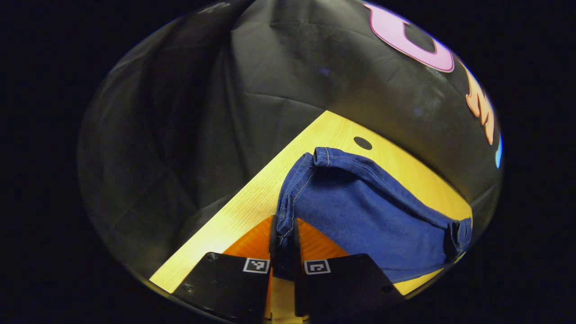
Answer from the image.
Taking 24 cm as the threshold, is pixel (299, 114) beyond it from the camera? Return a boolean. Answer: True
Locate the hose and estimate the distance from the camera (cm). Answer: Can't see any hose.
